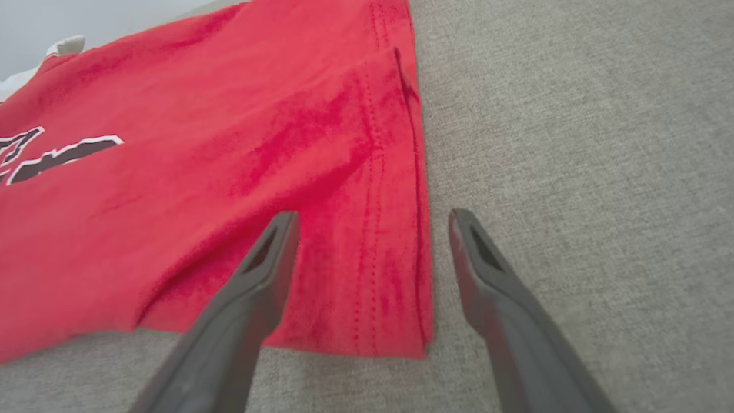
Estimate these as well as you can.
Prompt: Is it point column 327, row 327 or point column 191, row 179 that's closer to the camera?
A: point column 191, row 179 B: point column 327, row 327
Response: B

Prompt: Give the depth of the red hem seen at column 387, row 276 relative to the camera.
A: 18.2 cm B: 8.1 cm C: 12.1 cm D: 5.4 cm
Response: C

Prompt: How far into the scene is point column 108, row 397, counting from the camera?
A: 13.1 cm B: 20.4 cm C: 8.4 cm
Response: A

